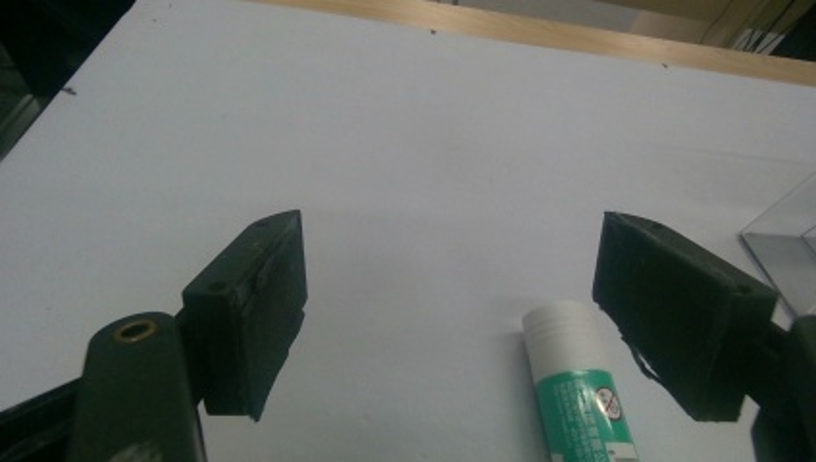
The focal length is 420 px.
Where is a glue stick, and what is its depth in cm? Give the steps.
Pixel: (587, 436)
Endpoints: (538, 398), (610, 377)
Apparent span = √((610 − 538)² + (398 − 377)²) = 75 px
Physical span ≈ 2.4 cm
Depth = focal length × physical span ÷ apparent span = 420 × 2.4 ÷ 75 = 13.4 cm
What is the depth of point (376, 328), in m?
0.16
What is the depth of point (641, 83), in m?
0.33
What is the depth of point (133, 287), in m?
0.15
